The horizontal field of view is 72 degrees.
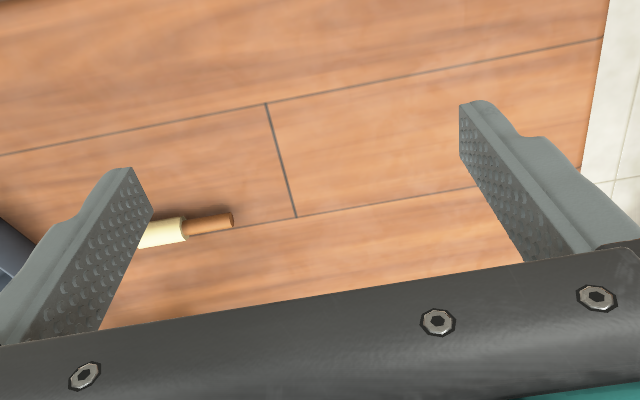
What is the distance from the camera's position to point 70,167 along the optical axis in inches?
16.54

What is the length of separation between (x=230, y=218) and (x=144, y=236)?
8.8 centimetres

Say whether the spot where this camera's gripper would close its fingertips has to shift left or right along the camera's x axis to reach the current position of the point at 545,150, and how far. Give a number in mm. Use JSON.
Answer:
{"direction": "right", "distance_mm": 64}

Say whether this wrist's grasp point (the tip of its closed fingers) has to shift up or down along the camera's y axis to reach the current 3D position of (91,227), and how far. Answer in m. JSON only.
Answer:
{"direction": "down", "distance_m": 0.021}

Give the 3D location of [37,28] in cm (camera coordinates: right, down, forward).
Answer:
(-22.5, -13.7, 34.9)

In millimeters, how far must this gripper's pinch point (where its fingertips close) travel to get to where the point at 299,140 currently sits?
265

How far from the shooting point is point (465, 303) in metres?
0.06

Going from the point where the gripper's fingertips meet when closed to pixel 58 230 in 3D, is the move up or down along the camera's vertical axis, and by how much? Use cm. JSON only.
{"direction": "down", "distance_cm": 2.2}

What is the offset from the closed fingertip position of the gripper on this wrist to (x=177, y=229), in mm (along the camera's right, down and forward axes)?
(-134, 43, 285)

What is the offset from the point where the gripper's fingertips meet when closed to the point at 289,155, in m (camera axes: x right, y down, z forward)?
(-0.021, -0.029, 0.269)

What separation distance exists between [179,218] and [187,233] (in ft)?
0.06

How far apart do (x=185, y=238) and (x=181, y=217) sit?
0.02 meters

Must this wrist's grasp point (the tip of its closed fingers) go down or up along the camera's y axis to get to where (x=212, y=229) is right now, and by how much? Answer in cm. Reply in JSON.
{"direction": "down", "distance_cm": 4.3}

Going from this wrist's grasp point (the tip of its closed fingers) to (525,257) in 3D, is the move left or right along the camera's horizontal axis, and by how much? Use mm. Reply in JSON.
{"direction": "right", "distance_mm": 57}

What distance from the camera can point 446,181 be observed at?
44.4 cm

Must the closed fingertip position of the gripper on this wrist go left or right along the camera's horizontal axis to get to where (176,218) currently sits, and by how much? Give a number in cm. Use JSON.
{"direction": "left", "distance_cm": 13.7}

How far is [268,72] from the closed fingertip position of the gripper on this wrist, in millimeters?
246

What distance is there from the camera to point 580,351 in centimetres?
5.2

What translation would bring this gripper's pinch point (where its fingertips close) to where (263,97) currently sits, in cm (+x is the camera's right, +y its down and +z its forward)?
(-4.2, -7.7, 23.6)

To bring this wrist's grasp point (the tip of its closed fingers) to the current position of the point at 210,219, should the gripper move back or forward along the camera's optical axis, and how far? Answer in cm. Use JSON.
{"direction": "forward", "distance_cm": 28.9}
